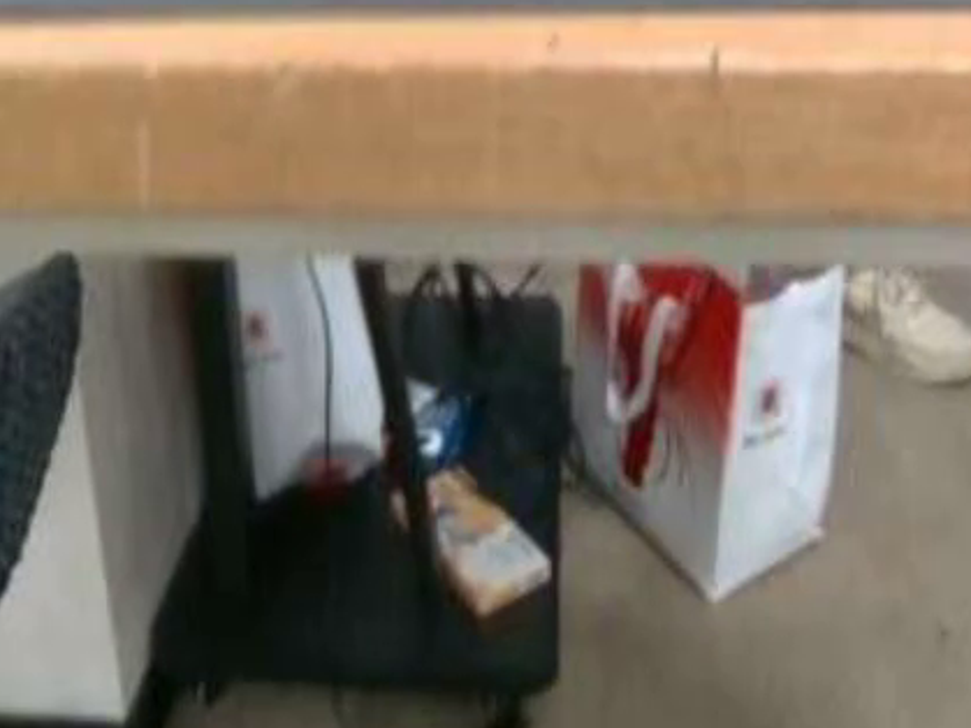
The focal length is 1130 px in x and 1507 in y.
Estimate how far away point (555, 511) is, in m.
1.349
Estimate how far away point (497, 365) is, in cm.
162.4
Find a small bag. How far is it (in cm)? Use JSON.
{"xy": [707, 381], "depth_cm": 131.2}
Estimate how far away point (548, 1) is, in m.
0.220
